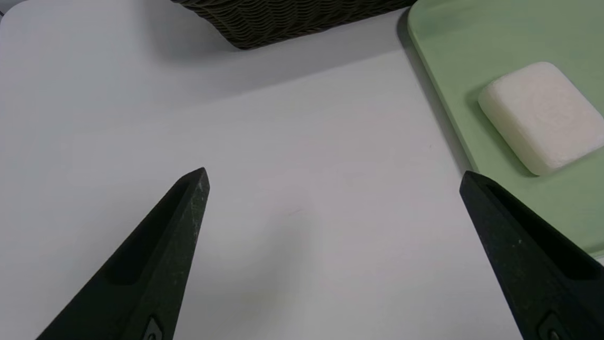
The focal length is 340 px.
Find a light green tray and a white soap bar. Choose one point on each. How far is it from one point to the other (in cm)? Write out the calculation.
Light green tray: pixel (478, 37), depth ≈ 32.1 cm
White soap bar: pixel (548, 123), depth ≈ 25.4 cm
Offset in the image plane ≈ 9.7 cm
Depth offset = 32.1 − 25.4 = 6.7 cm
Distance = √(offset in the image plane² + depth offset²) = √(9.7² + 6.7²) = 11.8 cm
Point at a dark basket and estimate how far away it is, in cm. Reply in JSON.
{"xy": [256, 22], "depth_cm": 30.3}
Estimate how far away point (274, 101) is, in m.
0.321
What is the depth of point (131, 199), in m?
0.301
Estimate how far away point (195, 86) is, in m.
0.337
